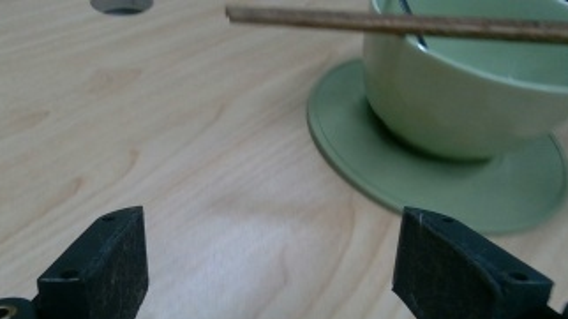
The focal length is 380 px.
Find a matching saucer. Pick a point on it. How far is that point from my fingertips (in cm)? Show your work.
Where the fingertips would meet: at (265, 237), depth ≈ 11.4 cm
Matching saucer: at (501, 192), depth ≈ 21.1 cm
Ahead = object depth - fingertip depth = 21.1 - 11.4 = 9.7 cm
Right of the fingertips ≈ 14.0 cm
Down from the fingertips ≈ -1.8 cm
Straight-line distance = √(ahead² + right² + down²) = √(9.7² + 14.0² + (-1.8)²) = 17.1 cm
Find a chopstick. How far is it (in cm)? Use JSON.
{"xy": [537, 30], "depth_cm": 17.0}
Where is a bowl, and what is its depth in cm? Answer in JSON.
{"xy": [470, 97], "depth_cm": 16.7}
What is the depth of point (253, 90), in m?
0.254
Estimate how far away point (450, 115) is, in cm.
17.9
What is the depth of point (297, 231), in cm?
18.8
